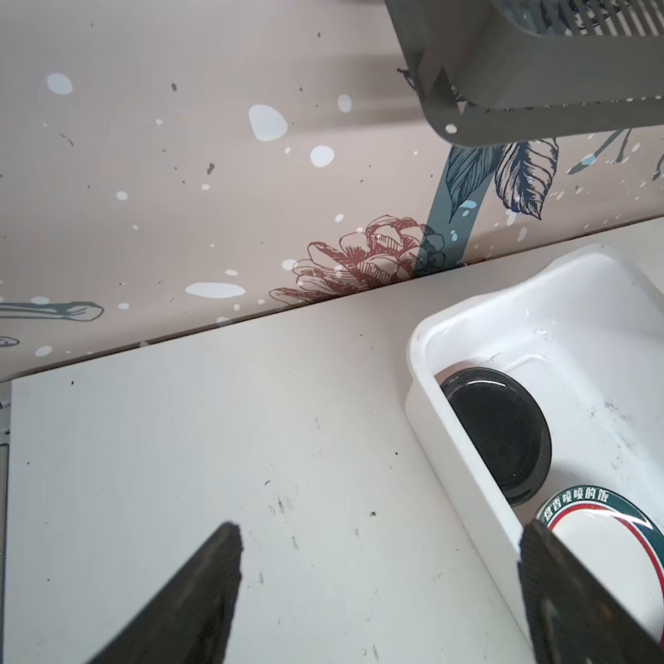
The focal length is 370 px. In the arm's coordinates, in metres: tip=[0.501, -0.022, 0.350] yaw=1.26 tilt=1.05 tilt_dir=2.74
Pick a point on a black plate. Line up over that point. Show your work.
Black plate: at (498, 411)
Spot straight below the gripper: (322, 573)
Offset right in the image ~ 0.202 m
Offset up in the image ~ 0.157 m
Image right, in the arm's axes = (cos(yaw), sin(yaw)) = (cos(1.26), sin(1.26)) = (0.306, 0.952)
Image up, in the arm's axes = (-sin(yaw), cos(yaw)) = (-0.952, 0.306)
Move = offset right * image right + offset up * image up = 0.202 * (0.306, 0.952) + 0.157 * (-0.952, 0.306) = (-0.088, 0.240) m
Target = tip + move = (0.501, -0.022) + (-0.088, 0.240) = (0.413, 0.218) m
Length of the move = sqrt((-0.088)**2 + 0.240**2) = 0.256 m
Lined up before moving (within 0.02 m)? 0.256 >= 0.02, so no
